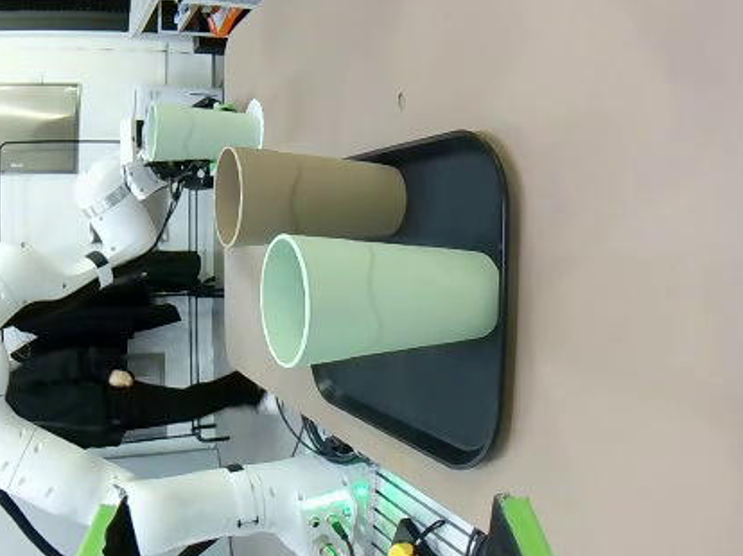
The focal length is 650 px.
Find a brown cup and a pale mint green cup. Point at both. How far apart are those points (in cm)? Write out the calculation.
Brown cup: at (270, 192), depth ≈ 50.8 cm
Pale mint green cup: at (338, 296), depth ≈ 39.2 cm
Offset in the image plane ≈ 10.1 cm
Depth offset = 50.8 - 39.2 = 11.6 cm
Distance = sqrt(offset in the image plane^2 + depth offset^2) = sqrt(10.1^2 + 11.6^2) = 15.4 cm
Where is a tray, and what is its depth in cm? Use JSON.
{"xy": [433, 399], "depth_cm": 54.9}
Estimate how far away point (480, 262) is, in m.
0.455
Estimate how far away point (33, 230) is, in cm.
392.4
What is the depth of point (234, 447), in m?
4.170
